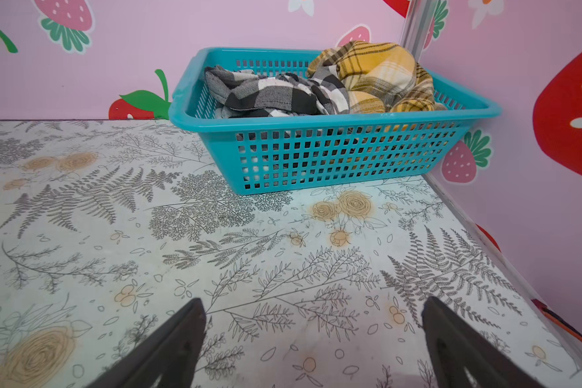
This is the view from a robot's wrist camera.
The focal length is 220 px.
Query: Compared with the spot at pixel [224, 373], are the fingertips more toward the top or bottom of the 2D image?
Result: top
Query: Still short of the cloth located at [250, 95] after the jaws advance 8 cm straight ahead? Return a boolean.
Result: true
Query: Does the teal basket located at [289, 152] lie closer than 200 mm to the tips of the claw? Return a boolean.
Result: true
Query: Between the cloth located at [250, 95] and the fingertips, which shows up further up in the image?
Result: the cloth located at [250, 95]
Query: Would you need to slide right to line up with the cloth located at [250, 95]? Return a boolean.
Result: false
